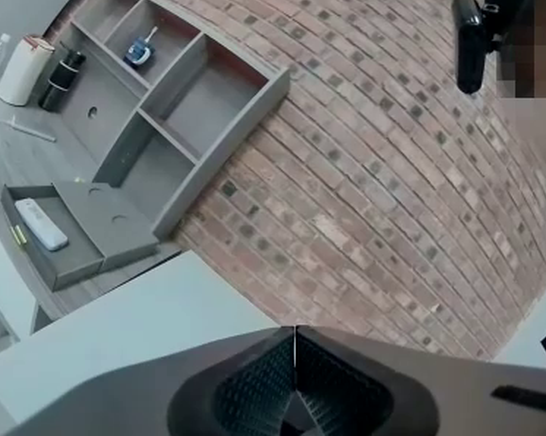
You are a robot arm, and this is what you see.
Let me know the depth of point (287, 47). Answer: 23.3 in
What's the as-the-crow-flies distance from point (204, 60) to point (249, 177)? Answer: 14.9 in
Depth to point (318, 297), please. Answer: 26.0 in
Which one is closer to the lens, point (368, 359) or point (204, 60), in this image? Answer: point (368, 359)
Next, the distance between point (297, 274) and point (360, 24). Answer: 33.2 in
